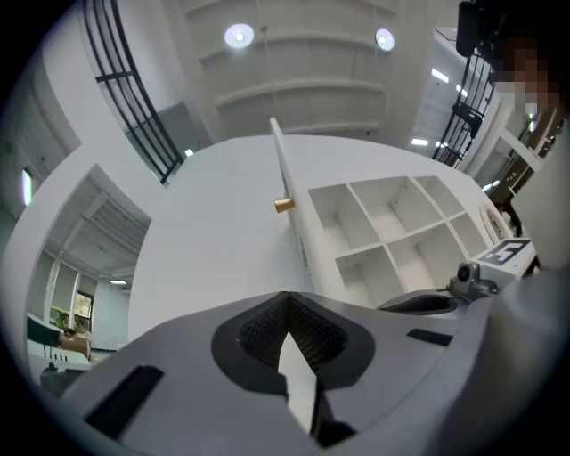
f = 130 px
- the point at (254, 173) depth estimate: 109.5 cm
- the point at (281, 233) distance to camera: 73.3 cm
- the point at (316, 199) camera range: 61.5 cm
